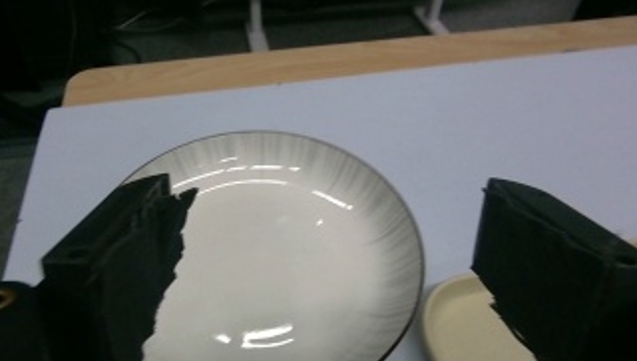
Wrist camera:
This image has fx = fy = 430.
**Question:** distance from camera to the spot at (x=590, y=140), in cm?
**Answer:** 36.2 cm

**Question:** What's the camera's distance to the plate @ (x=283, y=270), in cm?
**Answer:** 24.8 cm

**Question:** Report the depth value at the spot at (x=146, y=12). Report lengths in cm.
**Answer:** 163.5 cm

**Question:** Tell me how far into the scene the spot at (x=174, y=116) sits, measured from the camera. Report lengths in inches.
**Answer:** 13.9 in

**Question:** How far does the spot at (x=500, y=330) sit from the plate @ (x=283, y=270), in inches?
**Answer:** 4.8 in

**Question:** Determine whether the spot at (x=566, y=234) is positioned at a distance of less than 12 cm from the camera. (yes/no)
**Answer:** yes

